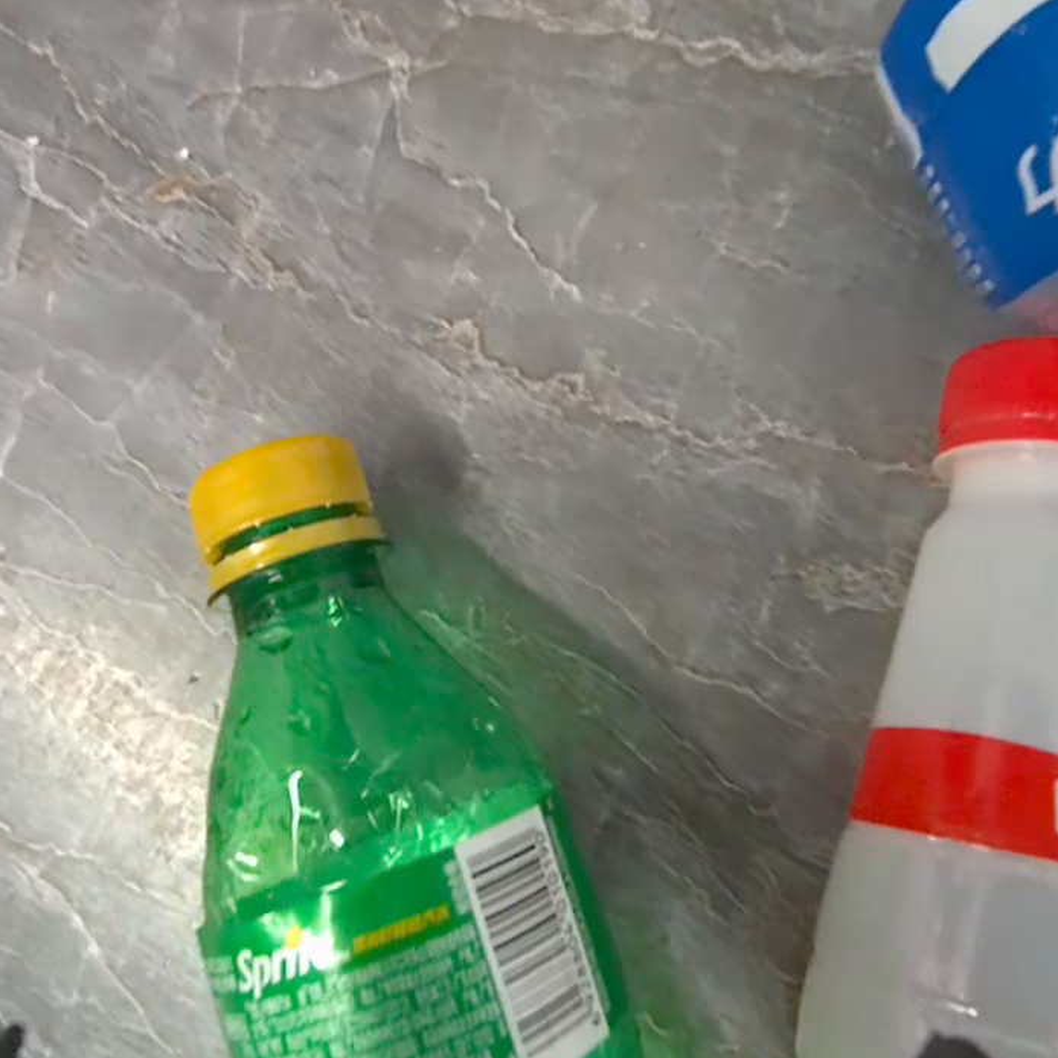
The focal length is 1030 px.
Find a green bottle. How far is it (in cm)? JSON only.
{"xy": [415, 982], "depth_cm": 13.6}
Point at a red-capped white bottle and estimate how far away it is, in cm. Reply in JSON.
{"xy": [1005, 924], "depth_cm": 13.8}
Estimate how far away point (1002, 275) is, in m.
0.16
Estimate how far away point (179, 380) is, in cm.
21.0
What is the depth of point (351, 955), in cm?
13.7
